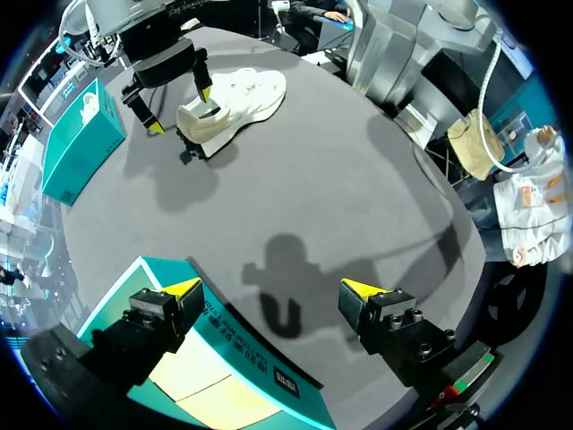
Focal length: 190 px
Estimate how far from the lens pixel (x=267, y=270) is.
A) 67.2 cm B) 144.0 cm C) 31.4 cm D) 308.6 cm
C
What's the distance to pixel (x=342, y=277) from the camera position?
A) 50.0 cm B) 31.6 cm C) 20.0 cm
B
camera to pixel (x=393, y=160) distance pls
A) 38.5 cm B) 62.8 cm
A
Pixel (x=419, y=198) vs pixel (x=152, y=236): how much deeper into the scene is the first?
A) 5.1 cm B) 7.8 cm
A
i need the depth for pixel (x=255, y=301)
A) 14.3 cm B) 29.9 cm
B
What's the z-distance of pixel (x=335, y=148) from the camera?
A) 17.8 cm B) 38.3 cm C) 177.2 cm D) 82.3 cm
B
Tell me the distance between pixel (x=342, y=277) and pixel (x=335, y=148).
A) 50.1 cm B) 94.6 cm C) 26.5 cm
C
